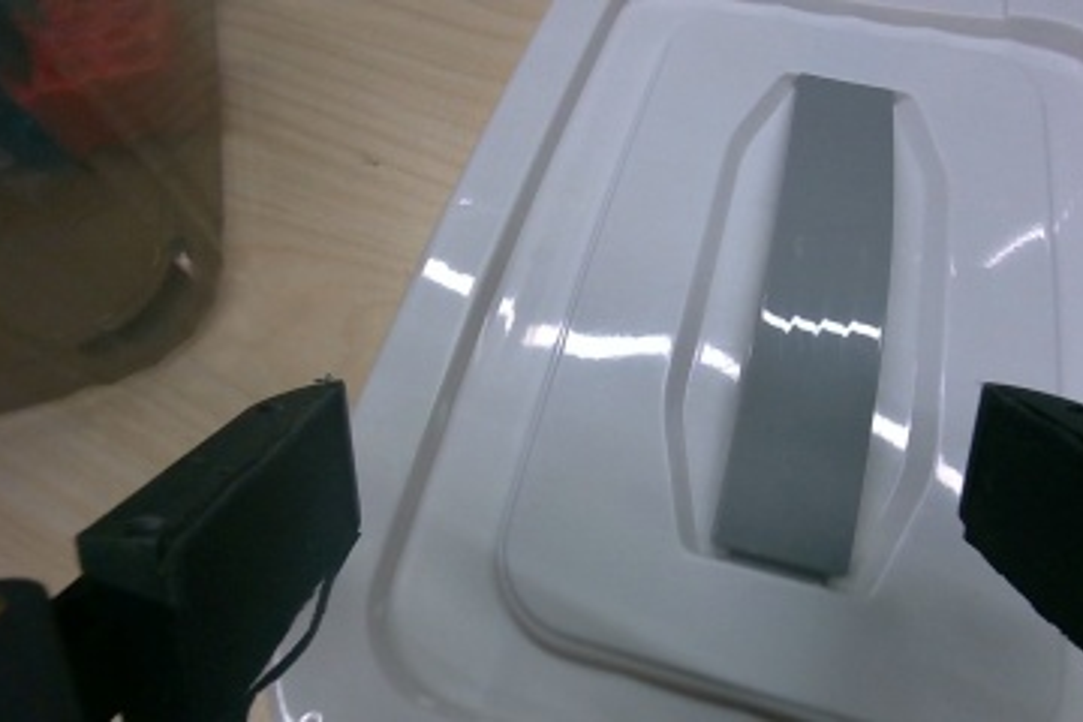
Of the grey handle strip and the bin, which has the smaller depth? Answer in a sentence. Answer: Pretty sure it's the grey handle strip.
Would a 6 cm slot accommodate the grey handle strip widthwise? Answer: yes
